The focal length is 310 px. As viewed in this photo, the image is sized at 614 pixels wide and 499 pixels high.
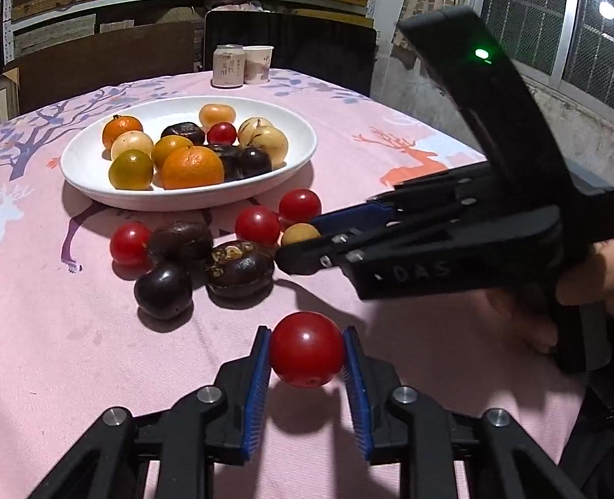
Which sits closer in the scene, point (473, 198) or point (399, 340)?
point (473, 198)

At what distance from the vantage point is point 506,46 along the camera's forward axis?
3.740ft

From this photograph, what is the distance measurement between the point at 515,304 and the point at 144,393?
197 millimetres

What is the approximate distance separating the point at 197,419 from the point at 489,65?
13.7cm

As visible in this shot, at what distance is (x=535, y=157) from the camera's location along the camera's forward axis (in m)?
0.087

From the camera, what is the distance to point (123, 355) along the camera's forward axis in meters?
0.134

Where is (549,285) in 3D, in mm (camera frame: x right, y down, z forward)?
(126, 18, 126)

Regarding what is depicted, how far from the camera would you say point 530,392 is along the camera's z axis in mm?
140

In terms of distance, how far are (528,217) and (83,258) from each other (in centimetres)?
24.9

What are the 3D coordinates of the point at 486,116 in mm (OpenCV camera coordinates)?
(62, -46, 89)

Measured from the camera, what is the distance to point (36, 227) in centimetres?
19.1

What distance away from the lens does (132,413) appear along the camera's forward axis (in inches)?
4.42

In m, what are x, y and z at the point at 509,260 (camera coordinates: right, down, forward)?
(0.069, 0.003, 0.091)

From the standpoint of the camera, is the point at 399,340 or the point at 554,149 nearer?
the point at 554,149

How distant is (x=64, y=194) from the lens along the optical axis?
22.9 cm

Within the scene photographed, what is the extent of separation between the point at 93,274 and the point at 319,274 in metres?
0.150

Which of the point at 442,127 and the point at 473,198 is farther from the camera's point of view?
the point at 442,127

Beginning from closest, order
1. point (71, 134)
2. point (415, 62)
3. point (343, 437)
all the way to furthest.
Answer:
point (343, 437), point (71, 134), point (415, 62)

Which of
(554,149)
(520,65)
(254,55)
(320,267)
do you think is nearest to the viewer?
(554,149)

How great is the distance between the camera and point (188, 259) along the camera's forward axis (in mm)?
166

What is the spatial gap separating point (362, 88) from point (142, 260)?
6.133 feet

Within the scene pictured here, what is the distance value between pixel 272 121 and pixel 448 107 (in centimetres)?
146.0

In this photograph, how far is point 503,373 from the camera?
151mm
